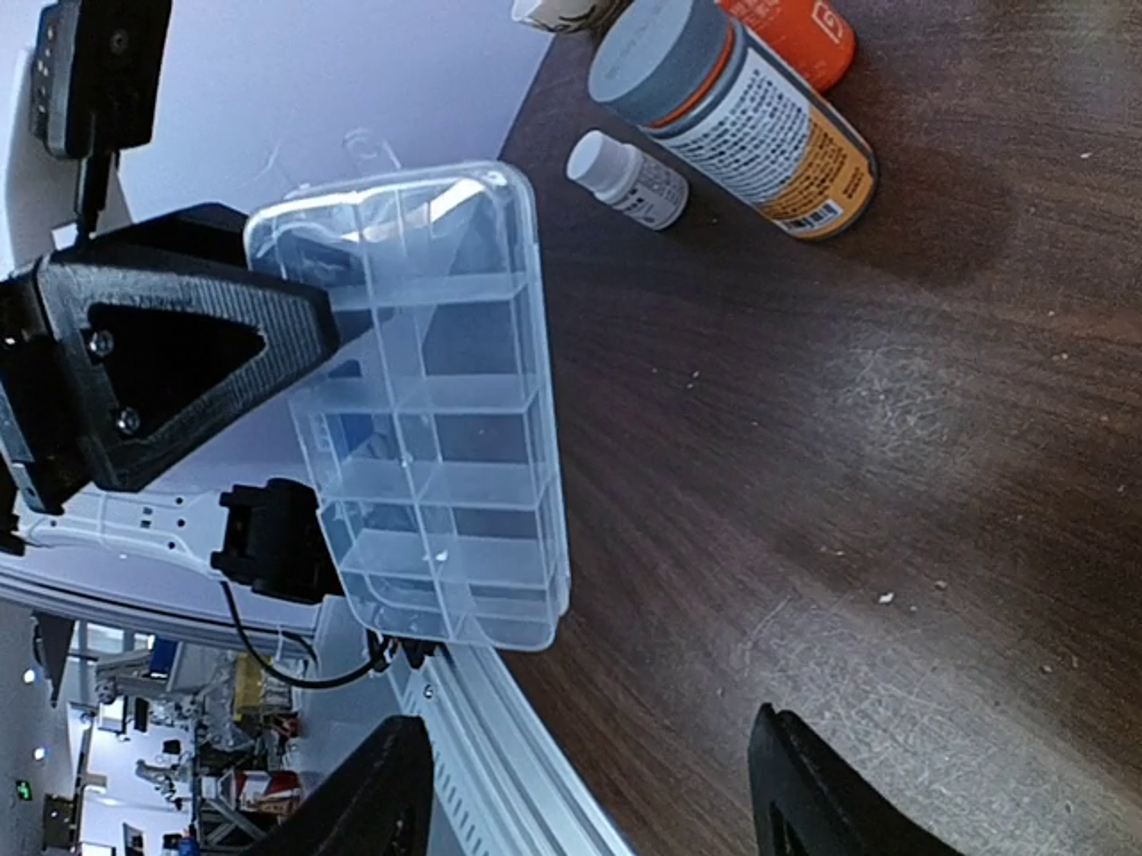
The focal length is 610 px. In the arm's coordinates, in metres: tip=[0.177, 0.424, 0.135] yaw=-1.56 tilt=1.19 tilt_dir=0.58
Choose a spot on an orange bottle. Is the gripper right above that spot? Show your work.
Orange bottle: pixel (810, 36)
Going straight down, the gripper lands at: (903, 702)
Gap right in the image ≈ 0.057 m (as if seen from straight overhead; perspective puts the point's pixel left of the landing spot)
Gap up in the image ≈ 0.249 m
Image right, in the arm's axes = (cos(yaw), sin(yaw)) = (cos(-1.56), sin(-1.56)) = (0.011, -1.000)
Image up, in the arm's axes = (-sin(yaw), cos(yaw)) = (1.000, 0.011)
Move = gap right × image right + gap up × image up = 0.057 × (0.011, -1.000) + 0.249 × (1.000, 0.011) = (0.250, -0.054) m
New position = tip + move = (0.177, 0.424) + (0.250, -0.054) = (0.427, 0.370) m
Length of the move = √(0.250² + (-0.054)²) = 0.256 m
Lined up (within 0.02 m)? 0.256 ≥ 0.02, so no
